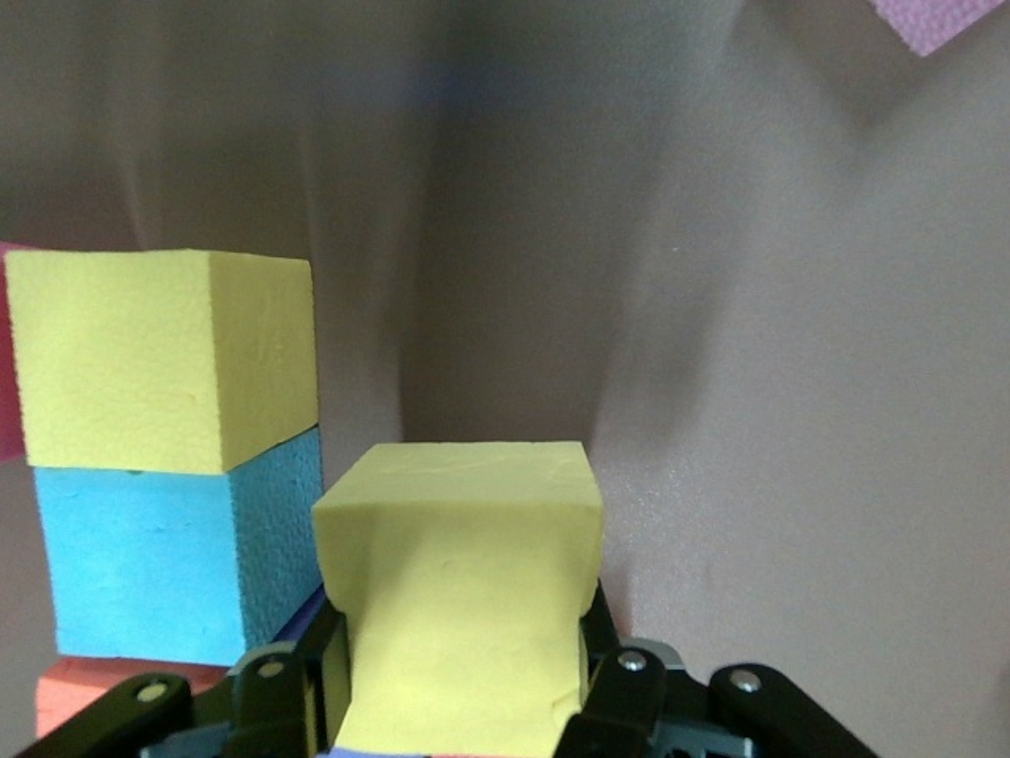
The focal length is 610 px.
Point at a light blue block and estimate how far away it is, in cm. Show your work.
Pixel: (157, 561)
Opposite edges: (178, 473), (204, 663)
Size in pixels = sqrt((204 - 178)**2 + (663 - 473)**2) = 192 px
Physical size ~ 5.6 cm
Depth = focal length * physical size / size in pixels = 610 * 5.6 / 192 = 17.8 cm
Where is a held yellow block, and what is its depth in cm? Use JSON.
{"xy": [456, 594], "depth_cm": 13.2}
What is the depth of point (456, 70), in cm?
19.9
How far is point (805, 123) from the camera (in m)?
0.188
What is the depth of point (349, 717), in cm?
13.7
